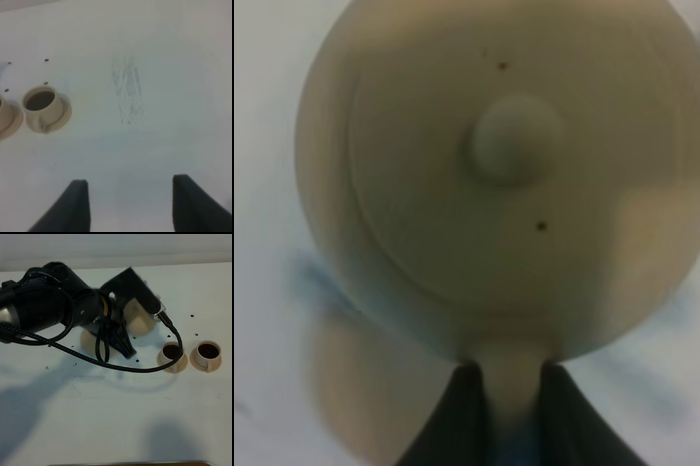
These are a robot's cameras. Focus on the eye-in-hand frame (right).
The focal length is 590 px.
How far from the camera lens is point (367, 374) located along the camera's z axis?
29.1cm

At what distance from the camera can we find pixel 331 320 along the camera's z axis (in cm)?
30.1

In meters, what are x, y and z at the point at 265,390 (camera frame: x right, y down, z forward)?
(-0.103, 0.080, 0.308)

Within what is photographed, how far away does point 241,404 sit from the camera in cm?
31.1

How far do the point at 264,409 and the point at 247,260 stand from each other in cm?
7.8

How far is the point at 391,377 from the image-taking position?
0.29 metres

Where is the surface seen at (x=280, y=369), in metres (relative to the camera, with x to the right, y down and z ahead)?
(-0.094, 0.069, 0.306)

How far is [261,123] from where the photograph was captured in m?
0.33

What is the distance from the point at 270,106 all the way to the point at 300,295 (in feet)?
0.34

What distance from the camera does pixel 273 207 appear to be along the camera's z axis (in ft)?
1.05

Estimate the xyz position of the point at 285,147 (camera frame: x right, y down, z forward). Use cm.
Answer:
(-9.7, -4.6, 32.1)

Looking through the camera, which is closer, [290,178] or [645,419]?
[645,419]

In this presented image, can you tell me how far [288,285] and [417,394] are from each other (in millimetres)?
90

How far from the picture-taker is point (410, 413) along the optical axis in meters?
0.28

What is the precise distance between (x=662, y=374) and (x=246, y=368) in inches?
8.15

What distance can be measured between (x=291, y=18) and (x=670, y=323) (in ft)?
0.83

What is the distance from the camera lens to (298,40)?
32.7cm

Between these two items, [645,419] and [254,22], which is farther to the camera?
[254,22]

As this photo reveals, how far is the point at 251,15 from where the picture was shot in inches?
13.28

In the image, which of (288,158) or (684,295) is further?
(288,158)

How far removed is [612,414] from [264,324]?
0.18 meters
